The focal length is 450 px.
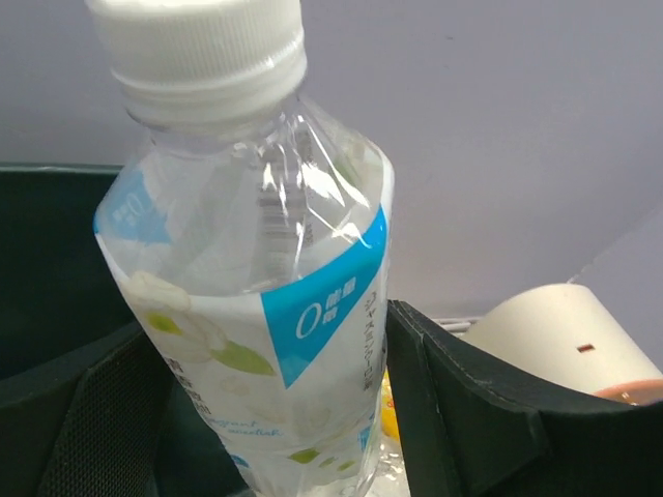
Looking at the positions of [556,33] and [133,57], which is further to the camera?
[556,33]

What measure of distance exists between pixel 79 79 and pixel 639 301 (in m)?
0.967

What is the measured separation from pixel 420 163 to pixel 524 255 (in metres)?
0.370

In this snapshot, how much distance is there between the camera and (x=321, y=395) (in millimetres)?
112

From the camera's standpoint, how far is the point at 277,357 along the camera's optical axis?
93 mm

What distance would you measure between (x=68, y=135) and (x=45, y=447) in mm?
405

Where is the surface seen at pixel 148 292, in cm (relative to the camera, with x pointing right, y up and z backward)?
(-3.4, -0.8, -8.0)

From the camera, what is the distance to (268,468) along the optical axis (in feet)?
0.463

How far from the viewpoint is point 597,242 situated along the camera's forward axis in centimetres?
87.2

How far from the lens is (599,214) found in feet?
2.612

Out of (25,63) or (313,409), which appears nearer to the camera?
(313,409)

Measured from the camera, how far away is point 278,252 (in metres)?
0.082

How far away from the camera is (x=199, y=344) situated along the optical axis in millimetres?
88

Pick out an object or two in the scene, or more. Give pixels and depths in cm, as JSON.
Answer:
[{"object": "bottle", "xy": [264, 300], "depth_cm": 8.1}]

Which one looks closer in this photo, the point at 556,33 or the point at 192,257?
the point at 192,257

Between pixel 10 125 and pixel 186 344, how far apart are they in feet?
1.307

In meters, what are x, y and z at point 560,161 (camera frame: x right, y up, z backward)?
(0.318, 0.121, -0.643)

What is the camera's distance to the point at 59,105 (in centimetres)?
37.5
